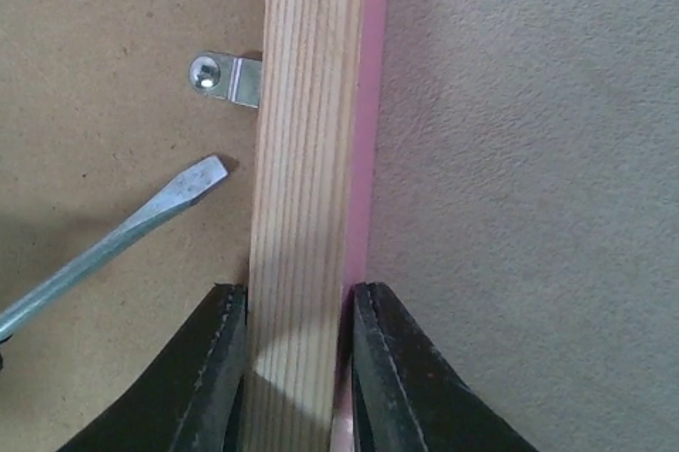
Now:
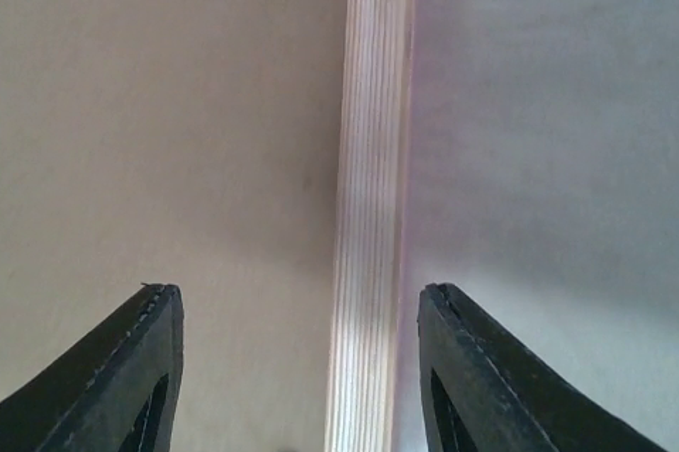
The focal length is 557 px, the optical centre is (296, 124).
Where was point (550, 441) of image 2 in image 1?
on the gripper
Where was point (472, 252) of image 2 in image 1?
[471, 1]
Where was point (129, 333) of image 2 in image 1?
on the gripper
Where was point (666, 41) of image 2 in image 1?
out of view
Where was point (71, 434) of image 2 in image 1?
on the gripper
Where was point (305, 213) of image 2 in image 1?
out of view
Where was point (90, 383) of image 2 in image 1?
on the gripper
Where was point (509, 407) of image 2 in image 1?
on the gripper
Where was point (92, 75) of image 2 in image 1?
out of view
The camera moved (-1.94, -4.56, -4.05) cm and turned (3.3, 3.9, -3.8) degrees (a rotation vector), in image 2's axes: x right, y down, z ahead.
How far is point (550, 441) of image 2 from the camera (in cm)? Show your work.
In image 1: it moves with the camera, so can't triangulate
Estimated depth ≈ 5.2 cm
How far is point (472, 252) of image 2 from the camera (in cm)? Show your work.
In image 1: (471, 1)
Lens distortion: small
With the camera's turn undone = (471, 1) rotated by (-3.3, -3.9, 3.8) degrees = (435, 46)
Shift in y = 46 - 252 = -206 px
Pixels from centre = 46 - 124 = -78 px
Depth = (focal length · move down - pixels from centre · move ahead) / shift = (557 · (-4.56) - (-78) · (-4.05)) / (-206) = (-2539.92 - 315.9) / (-206) = -2855.82 / (-206) = 13.9 cm
